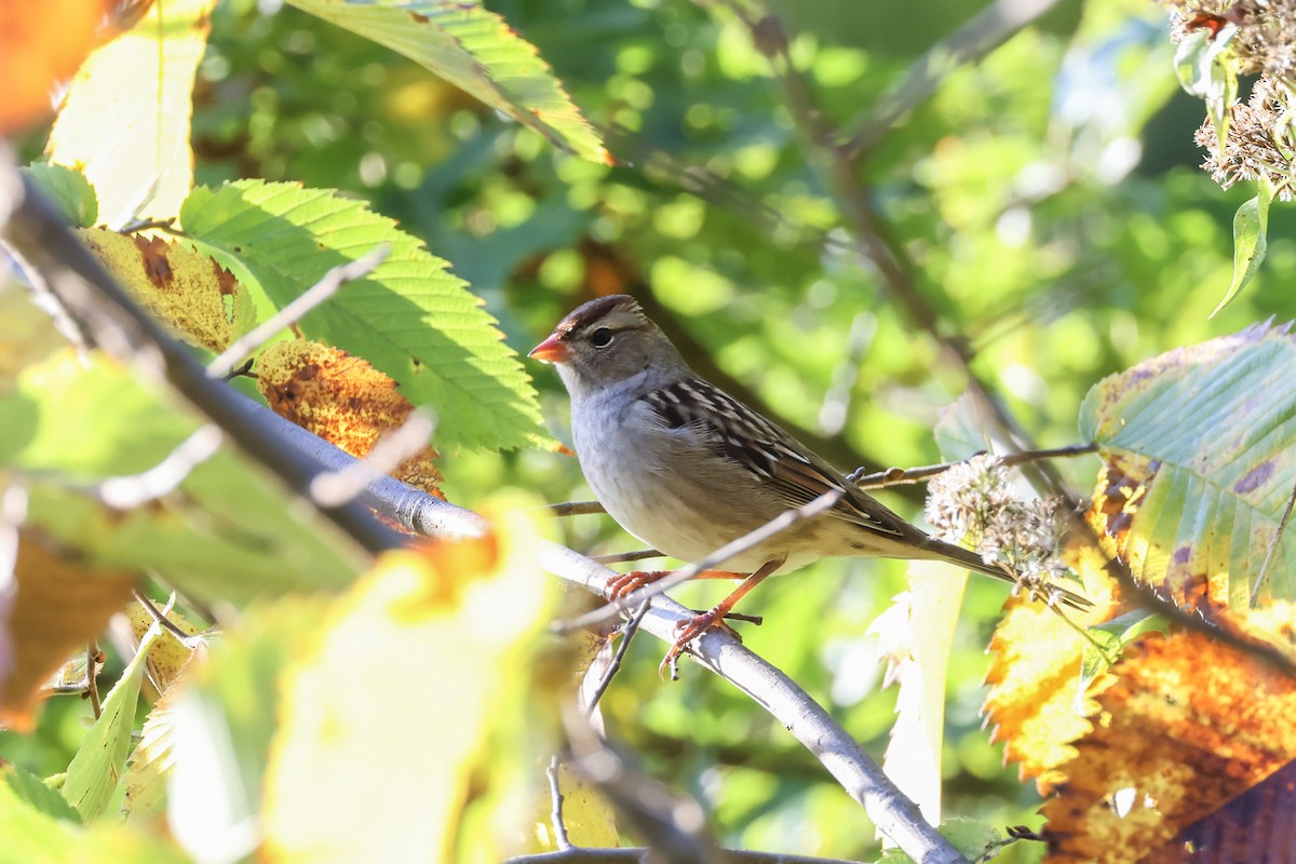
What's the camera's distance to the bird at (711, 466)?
roughly 0.61 m
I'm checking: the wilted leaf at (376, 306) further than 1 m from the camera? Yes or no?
no
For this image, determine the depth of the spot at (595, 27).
roughly 0.66 m
